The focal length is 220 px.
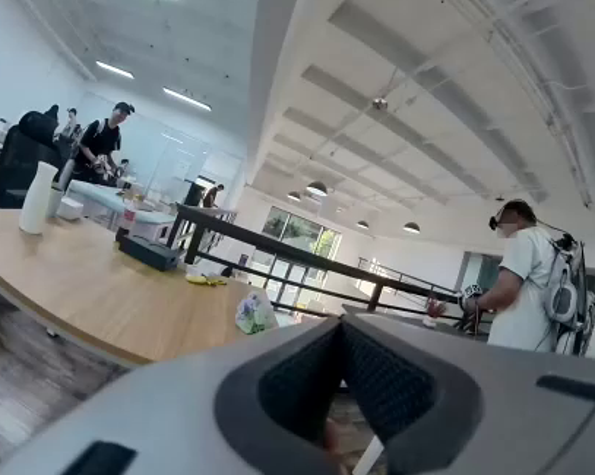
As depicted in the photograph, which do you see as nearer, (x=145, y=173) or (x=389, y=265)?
(x=145, y=173)

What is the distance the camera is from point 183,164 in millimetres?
5228

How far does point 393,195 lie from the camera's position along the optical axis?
21.692 feet

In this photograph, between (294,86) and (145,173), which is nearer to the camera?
(294,86)

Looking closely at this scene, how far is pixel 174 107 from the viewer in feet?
16.23

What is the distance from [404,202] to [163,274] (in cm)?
724.2

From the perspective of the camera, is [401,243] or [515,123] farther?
[401,243]

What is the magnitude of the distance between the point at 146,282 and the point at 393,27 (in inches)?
122.30

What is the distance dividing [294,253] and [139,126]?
5.95 metres

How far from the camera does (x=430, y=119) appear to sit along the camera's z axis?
3.04m

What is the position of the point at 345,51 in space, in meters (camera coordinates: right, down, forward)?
(0.595, -2.628, 2.425)

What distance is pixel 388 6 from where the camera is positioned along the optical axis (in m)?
1.44

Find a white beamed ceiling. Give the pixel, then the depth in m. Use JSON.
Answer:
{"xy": [354, 8], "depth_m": 1.625}

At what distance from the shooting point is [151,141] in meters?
4.88

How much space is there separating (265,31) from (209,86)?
4.96 metres

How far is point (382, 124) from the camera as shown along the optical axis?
3633 millimetres

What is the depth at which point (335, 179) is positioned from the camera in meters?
7.05

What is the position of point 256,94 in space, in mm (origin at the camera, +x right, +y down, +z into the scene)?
(-419, -1298, 1790)
